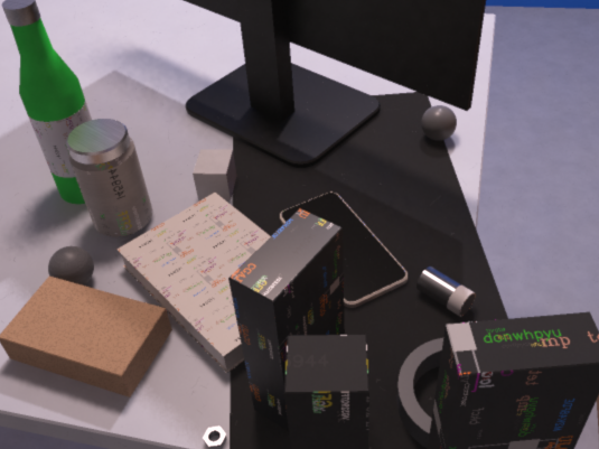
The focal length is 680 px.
The camera is separated from the book seen at (197, 271) by 661 millimetres.
From the camera's viewpoint, the farther of the box seen at (287, 302) and the nut seen at (212, 433) is the nut.
Comparing how far the spot at pixel (24, 204) and the bottle seen at (47, 92) are from the camera, the farther is the spot at pixel (24, 204).
Of the spot at pixel (374, 115) and the spot at pixel (580, 148), the more distant from the viewpoint is the spot at pixel (580, 148).
Relative to the camera, the spot at pixel (305, 161) sits at a depth of 798 millimetres.
Of the spot at pixel (321, 422) and the spot at pixel (217, 29), the one farther from the camera is the spot at pixel (217, 29).
In camera coordinates, the spot at pixel (177, 303) has a depth of 633 millimetres.
The distance from the nut seen at (212, 433) to the bottle seen at (47, 92) is 373 millimetres.
